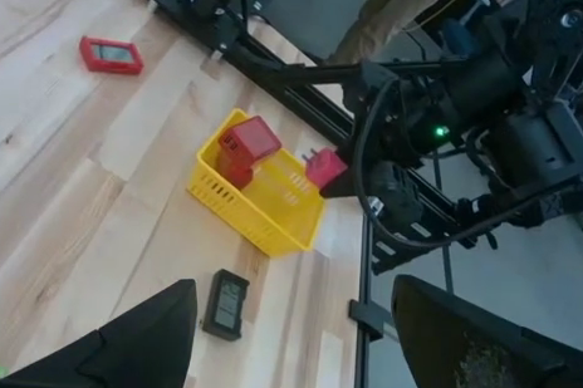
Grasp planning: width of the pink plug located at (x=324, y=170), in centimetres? 4.2 centimetres.
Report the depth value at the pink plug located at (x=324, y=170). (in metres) 0.435 metres.
